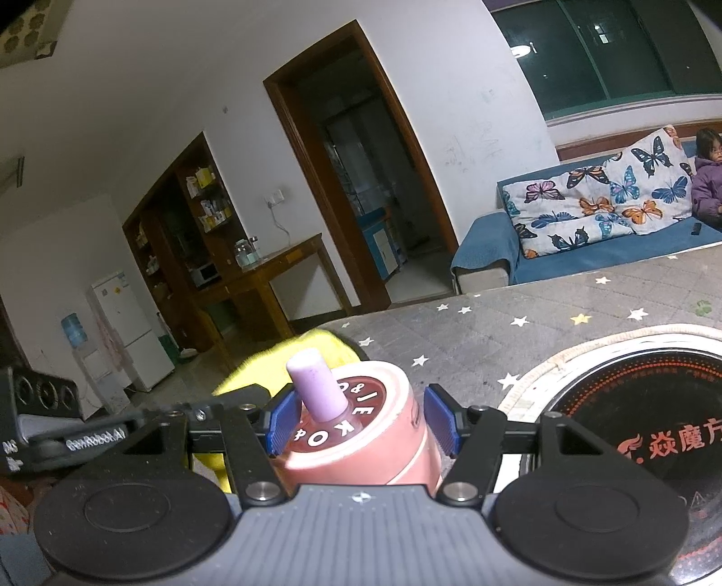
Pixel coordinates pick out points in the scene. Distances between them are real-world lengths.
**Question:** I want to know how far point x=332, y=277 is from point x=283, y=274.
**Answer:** 0.49 metres.

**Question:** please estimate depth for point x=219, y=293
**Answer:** 2.13 metres.

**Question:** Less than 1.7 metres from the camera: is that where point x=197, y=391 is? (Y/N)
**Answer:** N.

